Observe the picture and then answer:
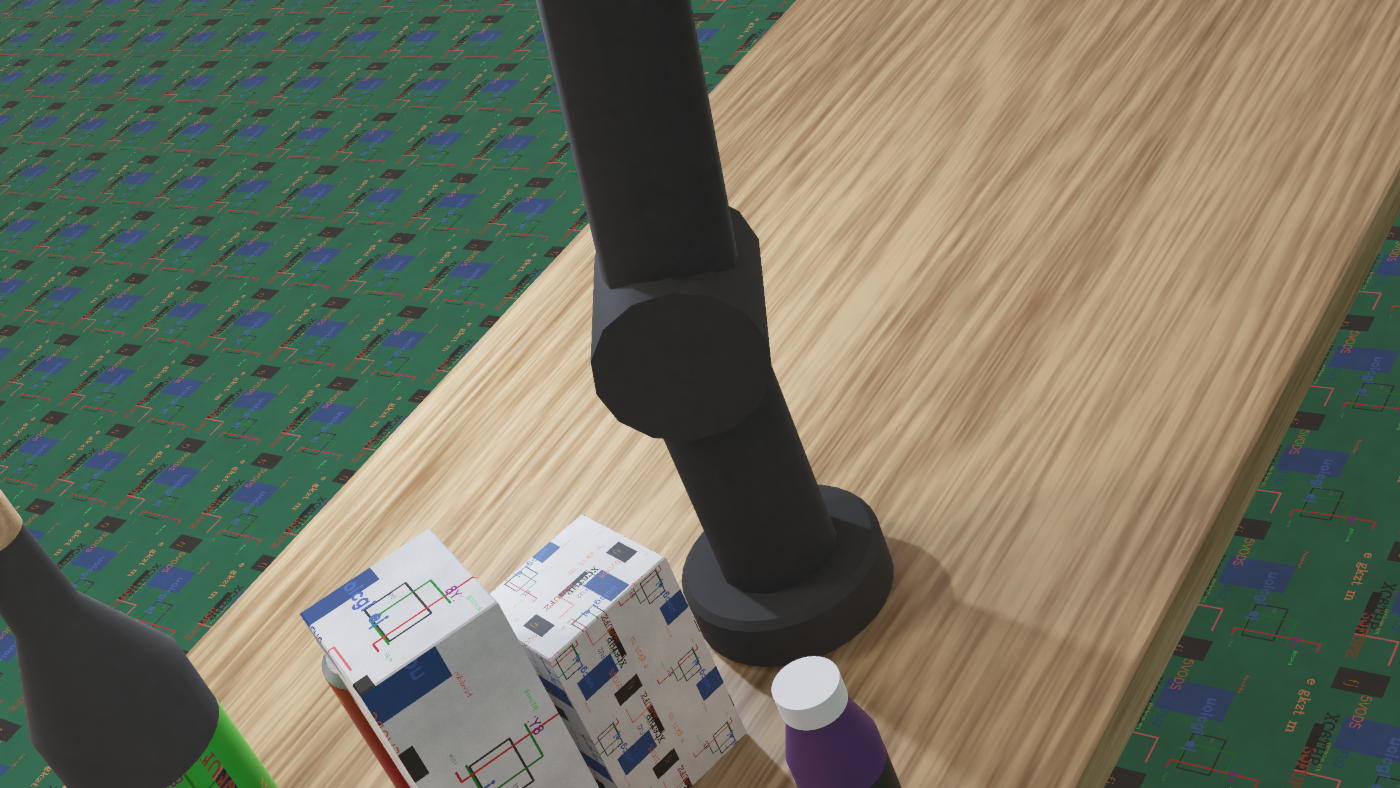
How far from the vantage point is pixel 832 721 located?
779 mm

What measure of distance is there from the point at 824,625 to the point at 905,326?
0.928 ft

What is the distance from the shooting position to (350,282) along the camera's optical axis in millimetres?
2821

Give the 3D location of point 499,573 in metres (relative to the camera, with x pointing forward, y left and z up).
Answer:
(1.124, 0.121, -0.109)

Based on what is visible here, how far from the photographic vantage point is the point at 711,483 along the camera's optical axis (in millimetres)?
937

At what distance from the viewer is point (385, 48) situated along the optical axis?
3500 millimetres

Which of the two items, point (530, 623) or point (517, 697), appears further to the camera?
point (530, 623)

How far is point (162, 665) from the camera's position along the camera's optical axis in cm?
83.1

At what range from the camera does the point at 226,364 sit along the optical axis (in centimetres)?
274.8

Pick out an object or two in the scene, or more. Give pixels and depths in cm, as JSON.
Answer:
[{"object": "box", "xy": [621, 658], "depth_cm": 88.1}]

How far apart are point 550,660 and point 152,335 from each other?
2203 mm

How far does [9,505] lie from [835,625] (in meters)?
0.413

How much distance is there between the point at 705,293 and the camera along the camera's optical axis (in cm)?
85.1

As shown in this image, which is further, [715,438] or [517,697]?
[715,438]

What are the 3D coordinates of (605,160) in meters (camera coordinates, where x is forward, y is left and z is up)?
(0.827, 0.042, 0.104)

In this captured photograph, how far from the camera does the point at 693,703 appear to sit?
0.922 meters

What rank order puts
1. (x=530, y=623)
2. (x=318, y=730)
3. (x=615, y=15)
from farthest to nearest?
(x=318, y=730)
(x=530, y=623)
(x=615, y=15)

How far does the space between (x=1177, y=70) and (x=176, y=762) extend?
849 millimetres
